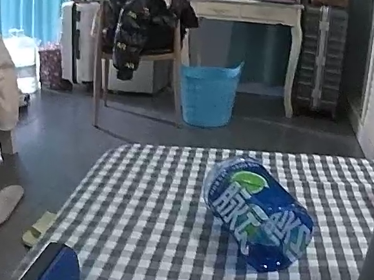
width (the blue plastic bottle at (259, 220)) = 63 mm
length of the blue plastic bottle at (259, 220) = 119 mm
